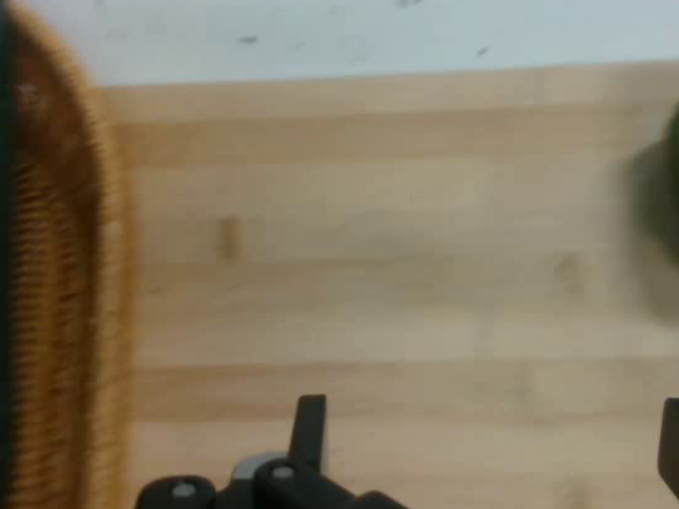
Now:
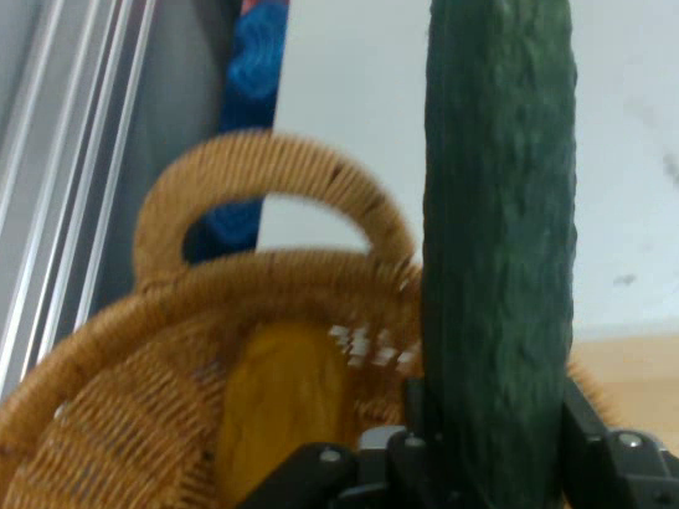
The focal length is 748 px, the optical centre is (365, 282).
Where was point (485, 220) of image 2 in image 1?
out of view
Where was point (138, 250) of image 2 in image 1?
out of view
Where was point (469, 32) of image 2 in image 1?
out of view
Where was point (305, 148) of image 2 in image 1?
out of view
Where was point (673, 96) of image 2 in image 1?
out of view
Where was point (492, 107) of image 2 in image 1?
out of view
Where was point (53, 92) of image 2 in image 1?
out of view
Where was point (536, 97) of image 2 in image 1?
out of view
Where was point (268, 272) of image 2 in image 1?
out of view
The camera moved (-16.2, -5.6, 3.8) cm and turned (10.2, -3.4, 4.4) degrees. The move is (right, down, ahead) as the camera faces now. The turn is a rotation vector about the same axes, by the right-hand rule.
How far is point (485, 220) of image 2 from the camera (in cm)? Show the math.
Match in image 1: out of view, so can't triangulate
Estimated depth ≈ 14.7 cm
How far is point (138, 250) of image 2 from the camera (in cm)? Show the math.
Match in image 1: out of view, so can't triangulate
Estimated depth ≈ 28.7 cm
